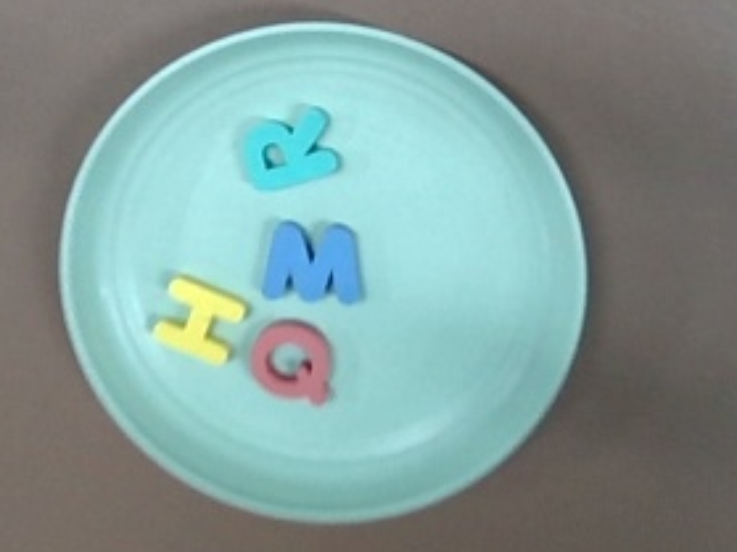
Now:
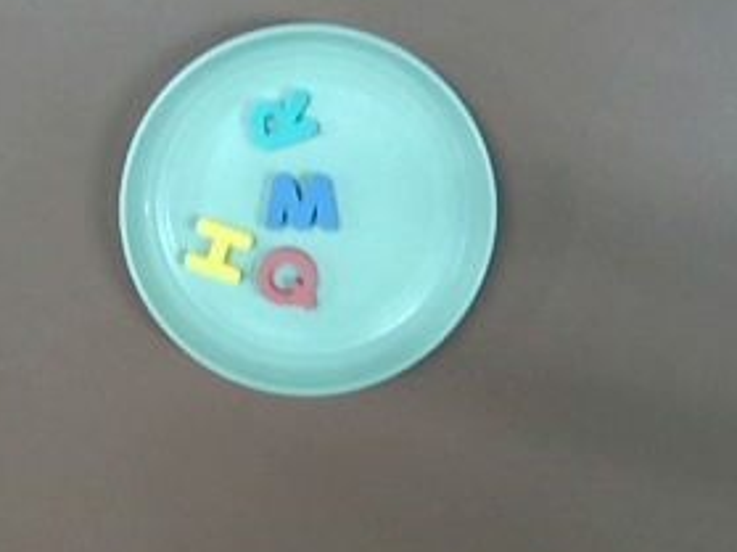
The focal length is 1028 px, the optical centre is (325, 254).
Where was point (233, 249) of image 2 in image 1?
[219, 320]
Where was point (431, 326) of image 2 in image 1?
[484, 438]
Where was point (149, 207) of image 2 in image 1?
[105, 257]
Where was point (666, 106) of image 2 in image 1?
out of view
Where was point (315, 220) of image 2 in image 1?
[331, 287]
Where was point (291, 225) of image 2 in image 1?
[298, 292]
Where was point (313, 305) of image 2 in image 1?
[325, 396]
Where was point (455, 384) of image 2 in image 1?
[514, 504]
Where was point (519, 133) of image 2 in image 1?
[623, 178]
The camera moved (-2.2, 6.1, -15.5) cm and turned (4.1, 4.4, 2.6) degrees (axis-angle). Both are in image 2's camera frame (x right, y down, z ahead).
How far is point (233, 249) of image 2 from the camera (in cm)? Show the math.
Same point in image 1: (219, 320)
Lens distortion: small
Without the rotation = (219, 320) rotated by (-4.1, -4.4, -2.6) degrees = (142, 402)
Shift in y = 402 - 249 = 153 px
Pixels from centre = 402 - 254 = 148 px
Depth = (focal length * move down - pixels from centre * move ahead) / shift = (1028 * 6.1 - 148 * (-15.5)) / 153 = (6270.8 - (-2294)) / 153 = 8564.8 / 153 = 56.0 cm
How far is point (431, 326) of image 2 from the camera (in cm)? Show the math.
Same point in image 1: (484, 438)
Lens distortion: small
Without the rotation = (484, 438) rotated by (-4.1, -4.4, -2.6) degrees = (416, 507)
Shift in y = 507 - 326 = 181 px
Pixels from centre = 507 - 254 = 253 px
Depth = (focal length * move down - pixels from centre * move ahead) / shift = (1028 * 6.1 - 253 * (-15.5)) / 181 = (6270.8 - (-3921.5)) / 181 = 10192.3 / 181 = 56.3 cm
